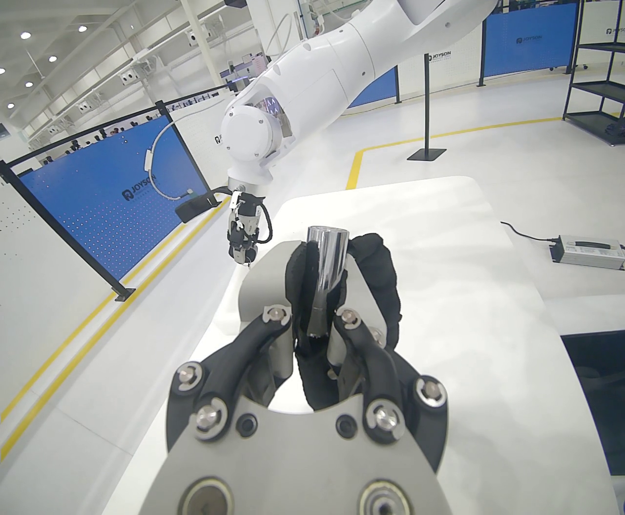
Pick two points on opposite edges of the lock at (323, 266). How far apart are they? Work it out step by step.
Real size: about 5.1 cm
Endpoints: (315, 337), (329, 226)
Size in pixels = sqrt((329 - 315)^2 + (337 - 226)^2) = 112 px
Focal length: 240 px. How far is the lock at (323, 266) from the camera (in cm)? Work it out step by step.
Distance from the camera = focal length * real size / size in pixels = 240 * 5.1 / 112 = 10.9 cm
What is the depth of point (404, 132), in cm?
299.8
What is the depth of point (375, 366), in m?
0.07
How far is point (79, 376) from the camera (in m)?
1.36
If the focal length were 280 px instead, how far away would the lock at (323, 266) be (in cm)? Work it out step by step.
Distance from the camera = focal length * real size / size in pixels = 280 * 5.1 / 112 = 12.8 cm
